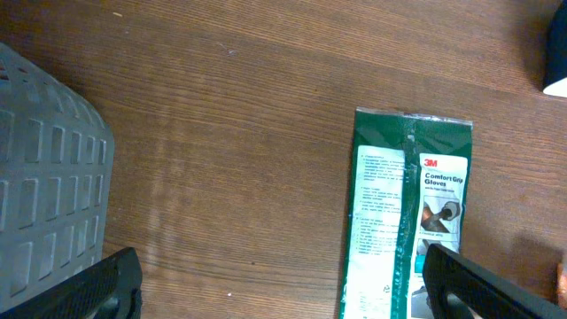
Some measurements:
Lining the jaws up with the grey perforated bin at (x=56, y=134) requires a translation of 0.158 m to the left and 0.001 m up.
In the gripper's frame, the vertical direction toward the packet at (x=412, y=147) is down.
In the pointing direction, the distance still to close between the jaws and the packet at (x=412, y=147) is 0.231 m.
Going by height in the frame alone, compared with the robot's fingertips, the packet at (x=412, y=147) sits higher.
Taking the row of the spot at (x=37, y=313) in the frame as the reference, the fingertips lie above it.
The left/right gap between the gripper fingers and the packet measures 0.147 m to the right.
